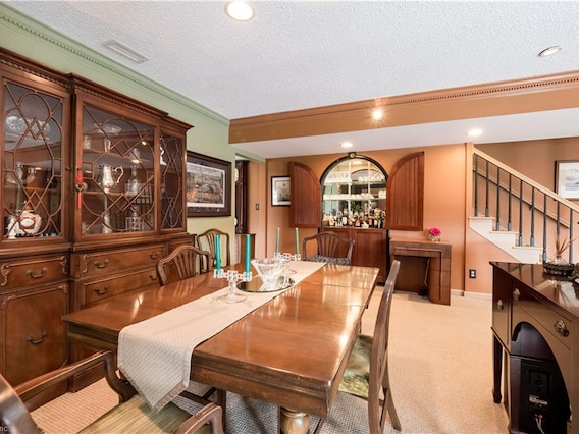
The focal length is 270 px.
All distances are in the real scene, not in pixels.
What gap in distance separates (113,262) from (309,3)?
2.25 metres

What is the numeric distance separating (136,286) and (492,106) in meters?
3.76

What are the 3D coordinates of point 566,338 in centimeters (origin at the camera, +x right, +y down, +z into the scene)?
(102, 45, 96)

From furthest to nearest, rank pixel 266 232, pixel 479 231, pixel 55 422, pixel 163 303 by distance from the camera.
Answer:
pixel 266 232 → pixel 479 231 → pixel 55 422 → pixel 163 303

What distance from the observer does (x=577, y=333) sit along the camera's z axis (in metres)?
0.89

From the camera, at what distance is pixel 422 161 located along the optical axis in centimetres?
397

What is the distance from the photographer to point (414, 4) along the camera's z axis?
5.44ft

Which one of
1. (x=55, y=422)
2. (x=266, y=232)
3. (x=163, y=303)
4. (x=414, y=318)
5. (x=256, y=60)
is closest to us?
(x=163, y=303)

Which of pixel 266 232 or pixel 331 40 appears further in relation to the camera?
pixel 266 232

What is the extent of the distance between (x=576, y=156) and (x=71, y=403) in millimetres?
6645

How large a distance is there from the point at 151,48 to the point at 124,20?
300 mm

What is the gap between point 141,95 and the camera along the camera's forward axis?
2.70 m

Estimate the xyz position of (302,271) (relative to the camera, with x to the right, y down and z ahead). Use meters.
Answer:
(0.10, 0.42, 2.09)

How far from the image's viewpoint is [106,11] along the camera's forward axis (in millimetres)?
1831

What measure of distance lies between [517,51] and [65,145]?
344 centimetres

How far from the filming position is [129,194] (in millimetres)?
2428

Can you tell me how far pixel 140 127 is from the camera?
245cm

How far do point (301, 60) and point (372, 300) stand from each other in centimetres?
309

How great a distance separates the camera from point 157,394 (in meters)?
0.96

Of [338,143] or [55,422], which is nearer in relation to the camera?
[55,422]

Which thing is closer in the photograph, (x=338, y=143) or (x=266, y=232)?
(x=338, y=143)

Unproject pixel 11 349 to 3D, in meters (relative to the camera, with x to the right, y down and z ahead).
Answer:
(-1.61, 0.77, 1.65)

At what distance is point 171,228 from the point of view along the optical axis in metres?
2.81
